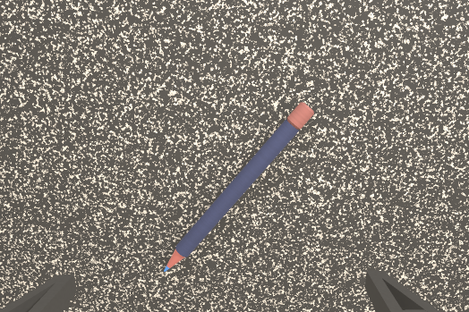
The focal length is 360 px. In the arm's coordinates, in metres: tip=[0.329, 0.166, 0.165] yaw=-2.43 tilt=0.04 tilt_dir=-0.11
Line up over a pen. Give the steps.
Pen: at (242, 182)
Going straight down, the gripper lands at: (235, 200)
Gap right in the picture ≈ 0.004 m
Gap up in the picture ≈ 0.009 m
Picture right, in the arm's axes = (cos(yaw), sin(yaw)) = (cos(-2.43), sin(-2.43)) = (-0.757, -0.653)
Picture up, in the arm's axes = (-sin(yaw), cos(yaw)) = (0.653, -0.757)
Move = gap right × picture right + gap up × picture up = 0.004 × (-0.757, -0.653) + 0.009 × (0.653, -0.757) = (0.003, -0.009) m
New position = tip + move = (0.329, 0.166) + (0.003, -0.009) = (0.332, 0.157) m
Distance to move = √(0.003² + (-0.009)²) = 0.009 m
Lined up already (within 0.02 m)? 0.009 < 0.02, so yes
